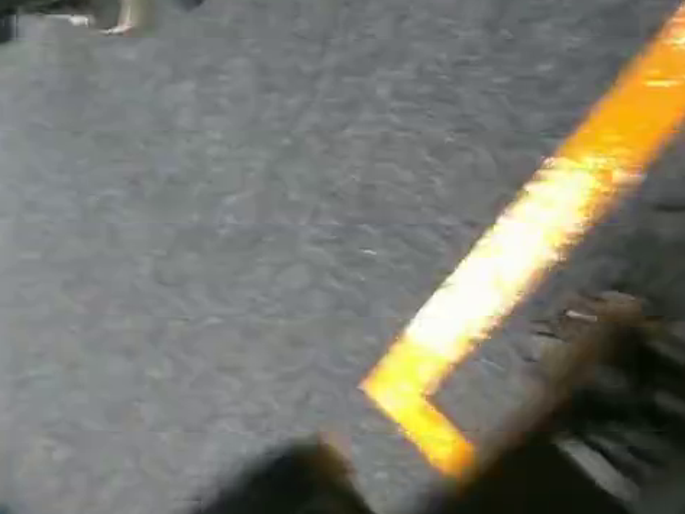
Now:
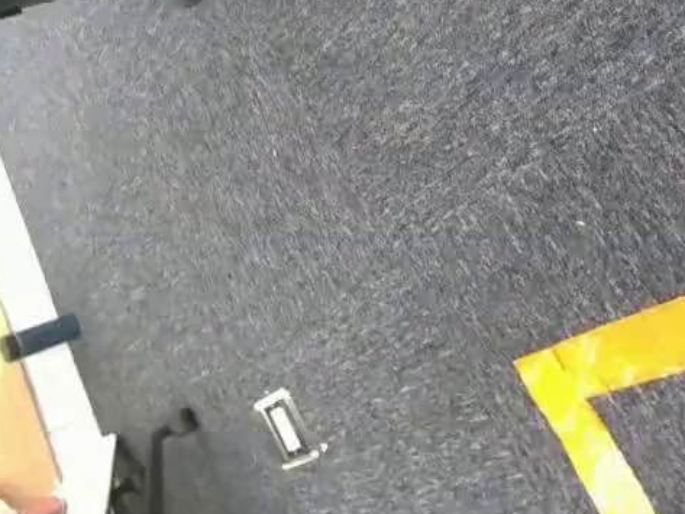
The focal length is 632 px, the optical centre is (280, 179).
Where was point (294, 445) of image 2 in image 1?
out of view
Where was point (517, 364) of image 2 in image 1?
[363, 387]
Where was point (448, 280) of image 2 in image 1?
[298, 334]
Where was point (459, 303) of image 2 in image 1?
[313, 349]
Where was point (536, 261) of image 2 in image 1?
[354, 292]
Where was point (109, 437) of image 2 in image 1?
out of view
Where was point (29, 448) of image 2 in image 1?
out of view
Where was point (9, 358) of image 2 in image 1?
out of view
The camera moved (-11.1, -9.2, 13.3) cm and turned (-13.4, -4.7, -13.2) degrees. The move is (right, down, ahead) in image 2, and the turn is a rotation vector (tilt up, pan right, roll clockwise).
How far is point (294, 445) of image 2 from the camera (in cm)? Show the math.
In image 1: out of view, so can't triangulate
Depth ≈ 89.0 cm
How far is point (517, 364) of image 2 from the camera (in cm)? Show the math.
In image 1: (363, 387)
Lens distortion: small
Corrected for the turn = (363, 387) rotated by (13.4, 4.7, 13.2) degrees = (379, 253)
Parallax in x = 379 − 517 = -138 px
Pixels from centre = 379 − 280 = 99 px
Depth = (focal length × move right − pixels from centre × move ahead) ÷ parallax = (632 × (-11.1) − 99 × 13.3) ÷ (-138) = (-7015.2 − 1316.7) ÷ (-138) = -8331.9 ÷ (-138) = 60.4 cm
